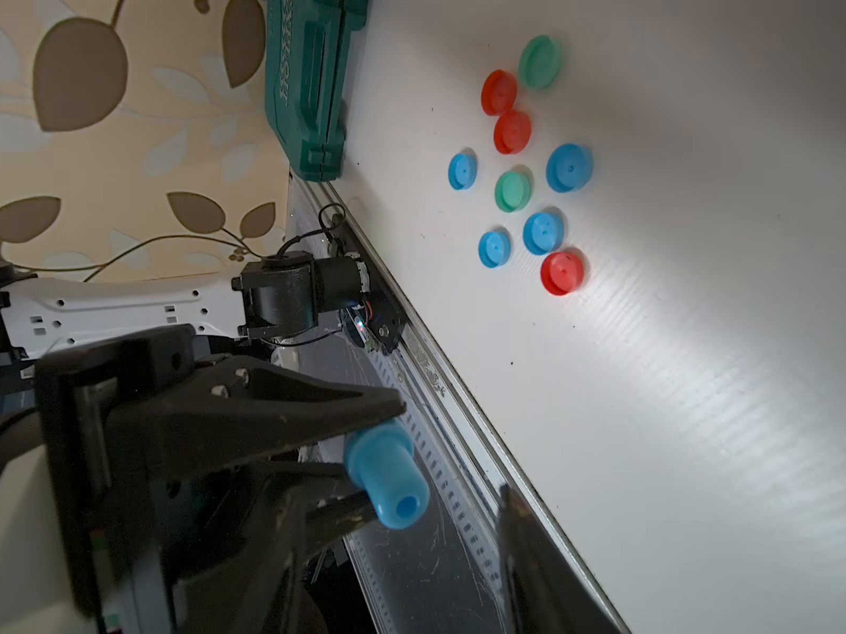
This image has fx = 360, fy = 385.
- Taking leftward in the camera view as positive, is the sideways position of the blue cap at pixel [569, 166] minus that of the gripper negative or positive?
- negative
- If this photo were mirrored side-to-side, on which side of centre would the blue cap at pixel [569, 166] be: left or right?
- left
